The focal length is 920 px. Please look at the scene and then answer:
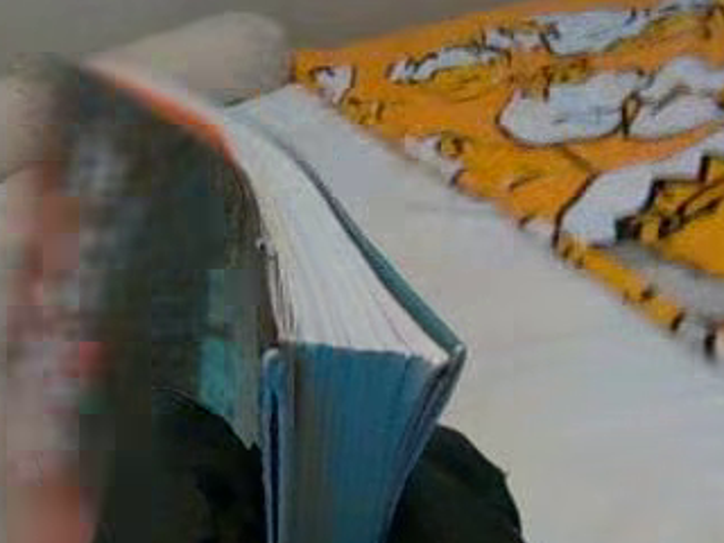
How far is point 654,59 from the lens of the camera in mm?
963

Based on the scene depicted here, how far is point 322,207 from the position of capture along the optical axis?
0.092 metres

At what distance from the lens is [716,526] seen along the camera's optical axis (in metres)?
0.379

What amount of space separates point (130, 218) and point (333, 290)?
3.31 inches

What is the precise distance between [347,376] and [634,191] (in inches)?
24.80

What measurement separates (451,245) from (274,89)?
2.027ft

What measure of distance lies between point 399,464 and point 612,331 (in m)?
0.480

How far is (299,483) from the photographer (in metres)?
0.066

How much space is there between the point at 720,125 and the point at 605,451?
15.18 inches

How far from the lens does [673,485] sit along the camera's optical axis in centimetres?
40.4

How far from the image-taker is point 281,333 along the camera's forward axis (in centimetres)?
6.5

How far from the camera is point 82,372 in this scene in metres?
0.159

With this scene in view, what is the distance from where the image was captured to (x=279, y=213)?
89mm

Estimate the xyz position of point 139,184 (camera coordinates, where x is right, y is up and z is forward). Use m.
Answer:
(-0.036, 0.014, 0.146)

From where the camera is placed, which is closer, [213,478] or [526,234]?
[213,478]

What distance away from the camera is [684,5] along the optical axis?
3.783 ft

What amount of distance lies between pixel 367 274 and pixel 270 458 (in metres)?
0.019

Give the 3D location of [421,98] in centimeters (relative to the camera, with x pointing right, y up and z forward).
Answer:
(5.8, 17.7, 100.0)

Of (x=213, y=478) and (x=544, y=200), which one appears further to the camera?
(x=544, y=200)

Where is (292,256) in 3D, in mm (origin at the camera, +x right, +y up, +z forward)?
(-6, 1, 79)
